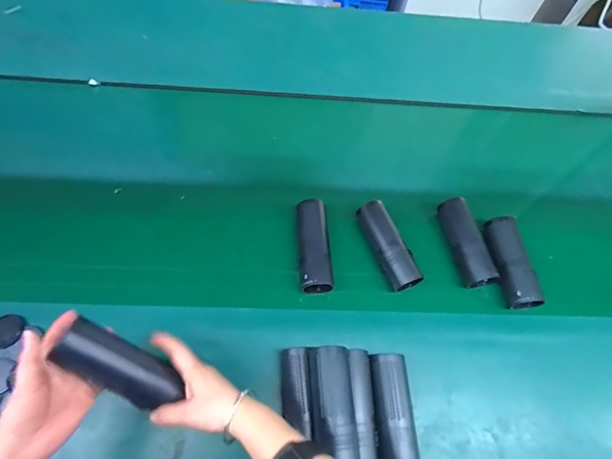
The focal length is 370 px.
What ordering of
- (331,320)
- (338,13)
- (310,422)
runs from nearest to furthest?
(310,422) < (331,320) < (338,13)

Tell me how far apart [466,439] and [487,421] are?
0.148ft

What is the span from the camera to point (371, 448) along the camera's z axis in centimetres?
49.3

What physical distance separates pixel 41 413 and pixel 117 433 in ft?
0.627

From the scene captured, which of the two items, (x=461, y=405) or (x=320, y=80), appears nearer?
(x=461, y=405)

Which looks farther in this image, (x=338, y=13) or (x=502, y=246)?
(x=338, y=13)

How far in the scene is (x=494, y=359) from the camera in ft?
1.978

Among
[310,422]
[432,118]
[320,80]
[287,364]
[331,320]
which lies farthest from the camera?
[320,80]

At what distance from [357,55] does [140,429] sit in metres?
1.194

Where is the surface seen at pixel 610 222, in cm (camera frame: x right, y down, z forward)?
(68.0, -1.5, 82.2)

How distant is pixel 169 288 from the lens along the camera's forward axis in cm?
68.2

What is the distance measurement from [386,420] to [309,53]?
3.576 ft

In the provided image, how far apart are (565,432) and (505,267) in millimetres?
260

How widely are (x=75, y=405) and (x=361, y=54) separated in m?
1.225

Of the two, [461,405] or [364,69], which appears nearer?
[461,405]

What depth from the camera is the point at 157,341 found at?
0.459 m

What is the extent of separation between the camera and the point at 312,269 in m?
0.611

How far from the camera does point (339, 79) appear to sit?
1290 mm

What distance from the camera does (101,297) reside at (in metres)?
0.649

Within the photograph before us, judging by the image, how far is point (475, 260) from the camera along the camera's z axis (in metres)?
0.642

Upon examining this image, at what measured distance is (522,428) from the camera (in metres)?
0.559

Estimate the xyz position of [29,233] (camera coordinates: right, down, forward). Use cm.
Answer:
(-51.6, 0.7, 68.9)

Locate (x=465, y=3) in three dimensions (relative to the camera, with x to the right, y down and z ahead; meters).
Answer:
(0.758, -1.079, 1.756)
